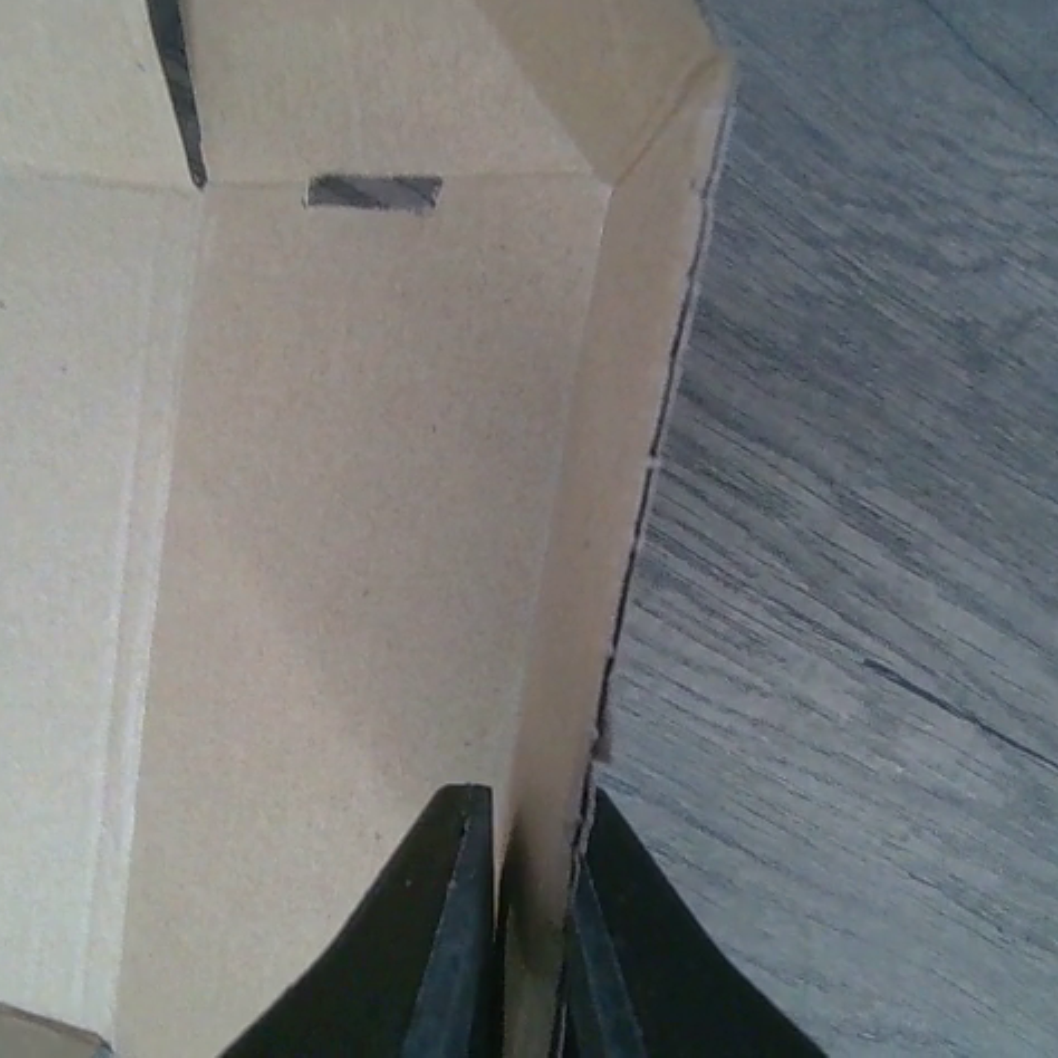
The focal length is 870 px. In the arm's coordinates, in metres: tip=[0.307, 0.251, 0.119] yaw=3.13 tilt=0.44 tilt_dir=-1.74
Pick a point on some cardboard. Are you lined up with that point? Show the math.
Cardboard: at (219, 501)
Going straight down, the gripper lands at: (487, 687)
Error right in the picture ≈ -0.056 m
Error up in the picture ≈ 0.039 m
Picture right, in the arm's axes = (cos(yaw), sin(yaw)) = (cos(3.13), sin(3.13)) = (-1.000, 0.012)
Picture up, in the arm's axes = (-sin(yaw), cos(yaw)) = (-0.012, -1.000)
Move = error right × picture right + error up × picture up = -0.056 × (-1.000, 0.012) + 0.039 × (-0.012, -1.000) = (0.056, -0.040) m
Target = tip + move = (0.307, 0.251) + (0.056, -0.040) = (0.363, 0.211) m
Distance to move = √(0.056² + (-0.040)²) = 0.069 m
Lined up (within 0.02 m)? 0.069 ≥ 0.02, so no
